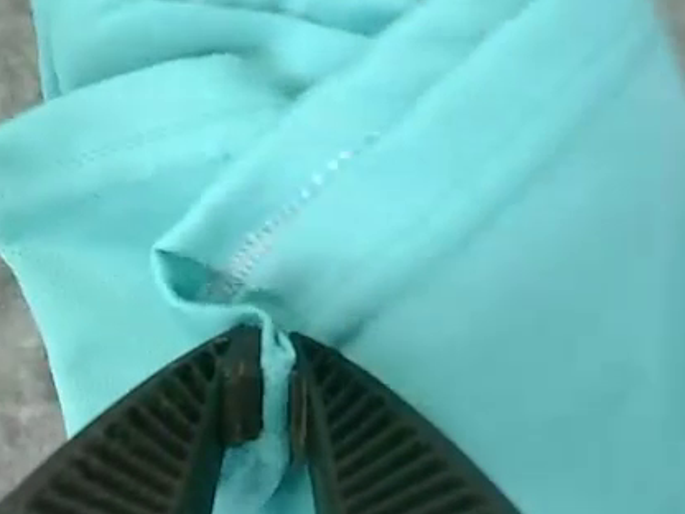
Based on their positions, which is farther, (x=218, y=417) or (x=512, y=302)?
(x=512, y=302)

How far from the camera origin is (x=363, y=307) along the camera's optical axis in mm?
138

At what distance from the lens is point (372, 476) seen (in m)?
0.098

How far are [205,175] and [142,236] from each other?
0.016 meters

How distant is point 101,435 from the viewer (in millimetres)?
100

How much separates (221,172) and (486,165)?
0.047 meters

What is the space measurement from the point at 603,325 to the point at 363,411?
0.058 metres

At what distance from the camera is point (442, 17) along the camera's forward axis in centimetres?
12.5

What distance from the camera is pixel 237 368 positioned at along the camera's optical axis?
0.391ft

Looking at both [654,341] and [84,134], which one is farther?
[654,341]

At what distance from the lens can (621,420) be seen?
15.2 centimetres

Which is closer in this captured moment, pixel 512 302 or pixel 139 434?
pixel 139 434

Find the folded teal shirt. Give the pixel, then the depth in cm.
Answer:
(443, 214), 13.4 cm

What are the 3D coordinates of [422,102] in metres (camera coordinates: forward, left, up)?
(0.129, -0.014, 0.027)

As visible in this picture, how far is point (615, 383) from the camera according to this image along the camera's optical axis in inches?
5.85

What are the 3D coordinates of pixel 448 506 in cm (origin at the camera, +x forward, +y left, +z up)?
(9.2, -1.3, -3.0)

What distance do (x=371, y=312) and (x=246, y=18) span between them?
0.057 m

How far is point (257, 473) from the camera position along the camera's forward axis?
133 millimetres
